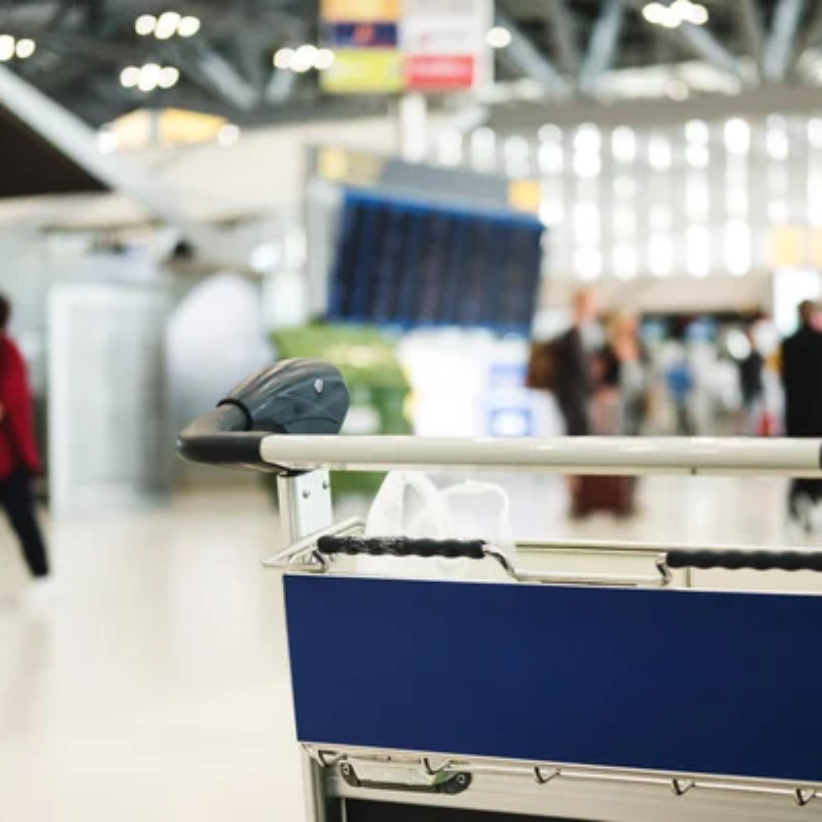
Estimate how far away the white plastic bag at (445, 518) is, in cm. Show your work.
Opposite edges: (363, 531), (513, 537)
Physical span ≈ 24.6 cm
Span in pixels = √((513 − 363)² + (537 − 531)²) = 150 px
Focal length ≈ 1430 px
Distance = focal length × physical span / span in pixels = 1430 × 24.6 / 150 = 234.5 cm
